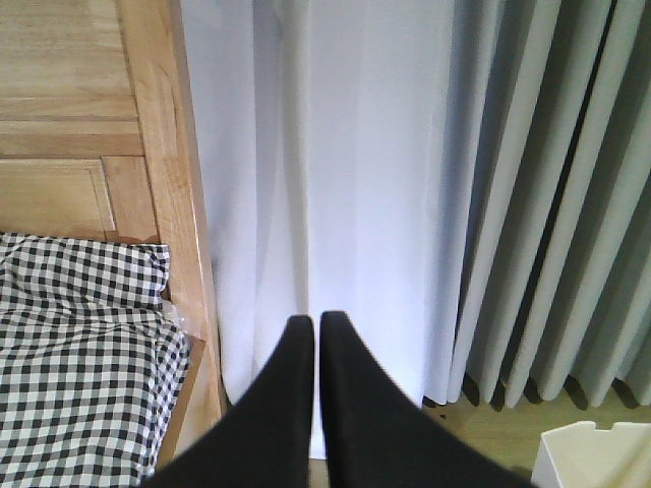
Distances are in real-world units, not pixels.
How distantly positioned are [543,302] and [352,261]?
0.463 m

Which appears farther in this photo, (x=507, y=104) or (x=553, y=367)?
(x=553, y=367)

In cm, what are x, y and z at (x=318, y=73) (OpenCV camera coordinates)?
(0.9, -22.4, 75.3)

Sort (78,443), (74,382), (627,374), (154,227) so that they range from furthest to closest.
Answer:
(627,374)
(154,227)
(74,382)
(78,443)

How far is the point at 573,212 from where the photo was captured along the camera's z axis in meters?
0.976

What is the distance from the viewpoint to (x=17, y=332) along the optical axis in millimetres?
675

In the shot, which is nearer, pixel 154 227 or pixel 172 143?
pixel 172 143

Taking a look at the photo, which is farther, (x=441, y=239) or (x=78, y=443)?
(x=441, y=239)

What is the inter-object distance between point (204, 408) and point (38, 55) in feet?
2.025

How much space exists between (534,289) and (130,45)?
35.83 inches

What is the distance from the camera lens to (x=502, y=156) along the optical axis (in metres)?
0.927

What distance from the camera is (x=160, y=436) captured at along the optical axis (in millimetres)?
676

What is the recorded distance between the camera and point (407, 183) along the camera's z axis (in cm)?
85.6

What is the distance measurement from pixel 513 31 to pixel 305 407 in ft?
2.996

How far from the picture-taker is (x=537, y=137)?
0.963 metres

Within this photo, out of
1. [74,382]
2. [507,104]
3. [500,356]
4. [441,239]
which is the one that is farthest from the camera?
[500,356]

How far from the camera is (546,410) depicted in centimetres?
127.1

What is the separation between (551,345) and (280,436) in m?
1.280

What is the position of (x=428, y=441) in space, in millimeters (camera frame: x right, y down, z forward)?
(16, 29, 69)

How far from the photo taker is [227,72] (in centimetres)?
82.1

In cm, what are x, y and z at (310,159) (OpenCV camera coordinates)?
(-0.4, -10.3, 79.8)

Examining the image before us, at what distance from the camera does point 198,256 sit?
0.815 metres

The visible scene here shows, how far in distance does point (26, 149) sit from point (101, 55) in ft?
0.618
